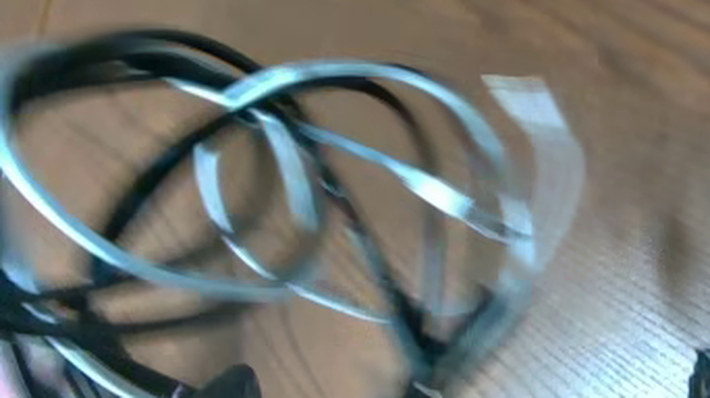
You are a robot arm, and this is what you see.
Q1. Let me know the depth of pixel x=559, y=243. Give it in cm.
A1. 32

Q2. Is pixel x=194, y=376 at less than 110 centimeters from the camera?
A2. Yes

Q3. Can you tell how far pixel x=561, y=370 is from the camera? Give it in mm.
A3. 318

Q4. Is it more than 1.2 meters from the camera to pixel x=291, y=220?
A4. No

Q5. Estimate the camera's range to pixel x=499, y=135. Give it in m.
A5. 0.36

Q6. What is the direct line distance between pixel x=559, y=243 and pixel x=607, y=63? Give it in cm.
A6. 9

